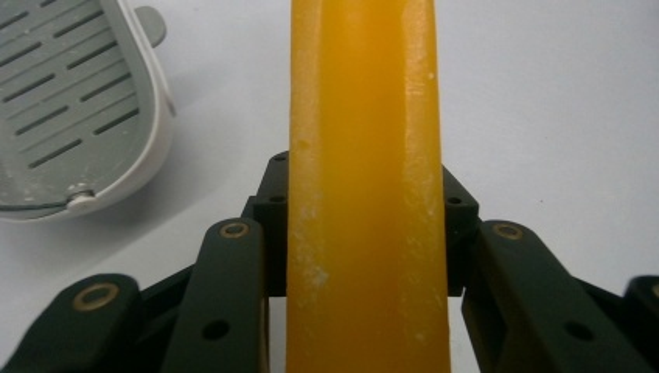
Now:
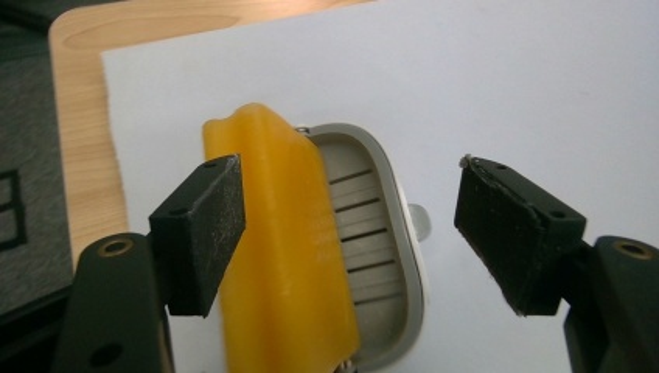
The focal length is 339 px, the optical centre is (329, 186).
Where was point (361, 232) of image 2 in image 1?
[87, 52]
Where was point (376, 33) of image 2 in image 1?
out of view
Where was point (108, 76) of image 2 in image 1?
out of view
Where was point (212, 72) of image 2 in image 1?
out of view
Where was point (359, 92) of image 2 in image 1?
out of view
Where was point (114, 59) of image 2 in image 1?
out of view
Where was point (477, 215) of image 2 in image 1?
on the gripper
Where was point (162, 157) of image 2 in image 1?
out of view
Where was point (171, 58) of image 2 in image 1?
out of view
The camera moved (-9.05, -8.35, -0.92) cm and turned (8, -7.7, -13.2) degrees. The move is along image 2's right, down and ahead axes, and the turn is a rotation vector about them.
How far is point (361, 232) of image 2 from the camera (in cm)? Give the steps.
In image 1: (87, 52)
Lens distortion: small
With the camera's turn undone = (87, 52) rotated by (-8, 7.7, 13.2) degrees = (186, 72)
Shift in x = 186 − 361 = -175 px
Pixels from centre = 186 − 329 = -143 px
Depth = (focal length × move right − pixels from centre × move ahead) / shift = (339 × (-9.05) − (-143) × (-0.92)) / (-175) = (-3067.95 − 131.56) / (-175) = -3199.51 / (-175) = 18.3 cm
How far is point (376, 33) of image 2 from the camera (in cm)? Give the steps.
In image 1: out of view, so can't triangulate
Depth by eye ≈ 26.9 cm
